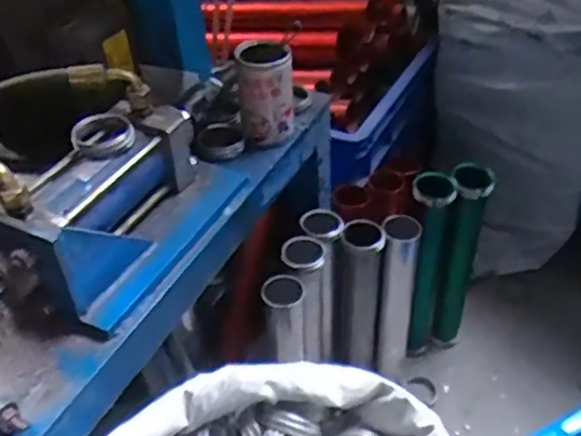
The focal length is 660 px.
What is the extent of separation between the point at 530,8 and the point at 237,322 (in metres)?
0.70

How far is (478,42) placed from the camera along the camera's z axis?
1.12m

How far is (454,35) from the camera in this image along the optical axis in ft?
3.75

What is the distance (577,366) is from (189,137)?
81.8cm

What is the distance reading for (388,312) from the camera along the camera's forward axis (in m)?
1.01

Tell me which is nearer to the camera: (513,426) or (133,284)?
(133,284)

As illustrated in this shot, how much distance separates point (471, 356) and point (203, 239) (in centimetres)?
66.2

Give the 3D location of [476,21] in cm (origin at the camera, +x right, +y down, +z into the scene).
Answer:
(31.2, -33.0, 110.8)

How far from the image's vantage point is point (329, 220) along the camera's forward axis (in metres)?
0.93

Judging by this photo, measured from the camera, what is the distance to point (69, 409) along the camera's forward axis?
0.55 m

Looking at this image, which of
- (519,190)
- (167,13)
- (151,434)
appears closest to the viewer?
(151,434)

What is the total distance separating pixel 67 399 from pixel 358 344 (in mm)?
571

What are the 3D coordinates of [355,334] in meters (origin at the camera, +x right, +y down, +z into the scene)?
(0.099, 0.178, 1.014)

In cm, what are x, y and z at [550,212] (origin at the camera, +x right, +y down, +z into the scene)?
(46.6, -1.1, 118.6)

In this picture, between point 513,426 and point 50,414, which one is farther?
point 513,426

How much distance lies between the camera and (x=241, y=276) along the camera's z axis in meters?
1.09

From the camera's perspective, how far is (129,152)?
0.65 metres

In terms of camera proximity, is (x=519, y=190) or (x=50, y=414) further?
(x=519, y=190)

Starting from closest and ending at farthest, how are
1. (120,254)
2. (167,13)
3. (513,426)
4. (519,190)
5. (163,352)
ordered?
(120,254), (167,13), (163,352), (513,426), (519,190)

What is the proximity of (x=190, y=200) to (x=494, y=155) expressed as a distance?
704 mm

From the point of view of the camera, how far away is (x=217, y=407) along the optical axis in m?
0.55

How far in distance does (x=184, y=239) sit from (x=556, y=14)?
2.418ft

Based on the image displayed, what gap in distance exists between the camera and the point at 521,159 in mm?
1172
